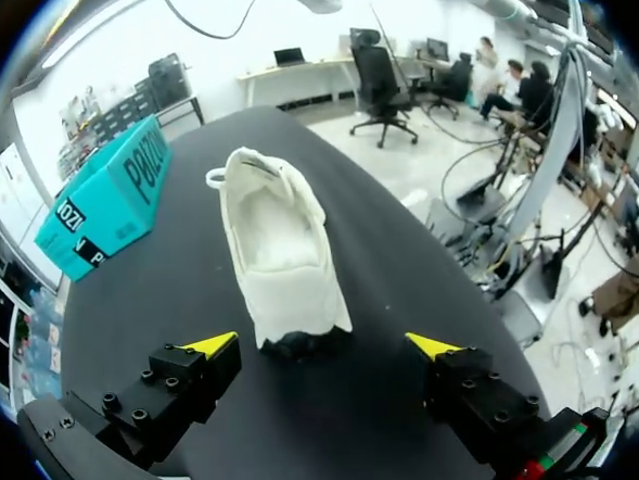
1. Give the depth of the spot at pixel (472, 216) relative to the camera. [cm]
84.7 cm.
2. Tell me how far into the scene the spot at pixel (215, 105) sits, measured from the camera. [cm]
234.8 cm.
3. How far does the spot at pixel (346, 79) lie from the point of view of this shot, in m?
2.791 m.
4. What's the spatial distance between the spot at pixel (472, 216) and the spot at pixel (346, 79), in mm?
3005 mm.
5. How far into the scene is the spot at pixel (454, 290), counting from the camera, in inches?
8.7 in.
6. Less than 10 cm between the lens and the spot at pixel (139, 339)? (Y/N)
N.
